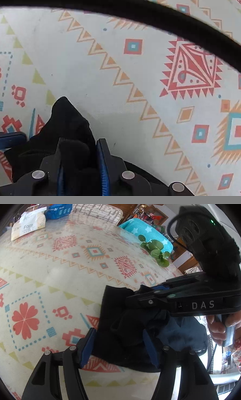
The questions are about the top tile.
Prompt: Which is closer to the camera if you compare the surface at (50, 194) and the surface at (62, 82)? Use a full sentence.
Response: In the comparison between the surface at (50, 194) and the surface at (62, 82), the closer to the camera is the surface at (50, 194).

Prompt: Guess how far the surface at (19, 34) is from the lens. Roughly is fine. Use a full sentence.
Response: The image puts the surface at (19, 34) at a depth of 0.18 metres.

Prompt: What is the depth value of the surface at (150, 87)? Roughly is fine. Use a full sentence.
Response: The distance between the lens and the surface at (150, 87) is 0.16 metres.

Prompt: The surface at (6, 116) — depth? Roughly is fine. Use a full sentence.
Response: From the viewpoint of this photo, the surface at (6, 116) is 0.16 metres away.

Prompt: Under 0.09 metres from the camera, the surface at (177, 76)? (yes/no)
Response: no

